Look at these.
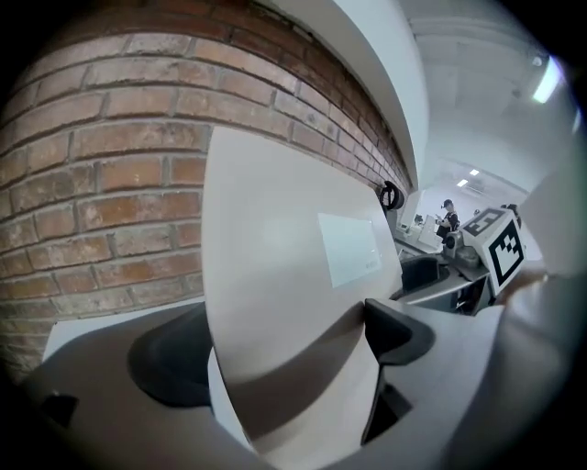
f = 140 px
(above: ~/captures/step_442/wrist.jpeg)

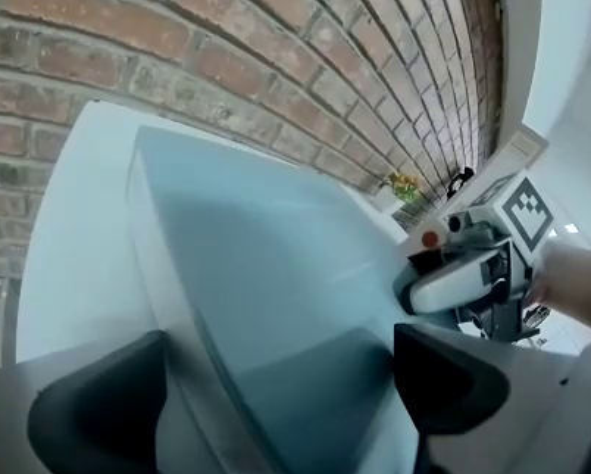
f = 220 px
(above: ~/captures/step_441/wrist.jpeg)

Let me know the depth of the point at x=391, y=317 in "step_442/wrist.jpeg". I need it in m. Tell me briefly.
Roughly 0.059 m from the viewpoint.
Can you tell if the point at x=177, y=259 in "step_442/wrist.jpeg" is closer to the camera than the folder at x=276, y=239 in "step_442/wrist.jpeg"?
No.
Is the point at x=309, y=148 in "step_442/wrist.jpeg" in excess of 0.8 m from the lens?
No.
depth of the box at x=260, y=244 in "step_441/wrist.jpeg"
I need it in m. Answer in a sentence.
The depth is 0.092 m.
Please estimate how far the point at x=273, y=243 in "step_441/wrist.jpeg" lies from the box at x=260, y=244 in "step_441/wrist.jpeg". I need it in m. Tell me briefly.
Approximately 0.006 m.
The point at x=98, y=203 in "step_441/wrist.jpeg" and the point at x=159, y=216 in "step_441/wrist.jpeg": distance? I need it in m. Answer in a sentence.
That's roughly 0.098 m.
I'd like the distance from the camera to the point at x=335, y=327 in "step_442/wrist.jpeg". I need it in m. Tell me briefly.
0.076 m, roughly.
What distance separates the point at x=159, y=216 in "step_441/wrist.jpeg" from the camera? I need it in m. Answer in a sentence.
The depth is 0.070 m.
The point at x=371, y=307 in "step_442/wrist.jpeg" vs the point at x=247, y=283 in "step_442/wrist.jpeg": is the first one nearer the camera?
No.
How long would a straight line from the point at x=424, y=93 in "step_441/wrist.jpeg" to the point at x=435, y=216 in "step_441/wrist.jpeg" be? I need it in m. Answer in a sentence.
My estimate is 0.368 m.
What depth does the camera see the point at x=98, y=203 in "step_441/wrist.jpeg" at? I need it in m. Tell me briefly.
About 0.117 m.
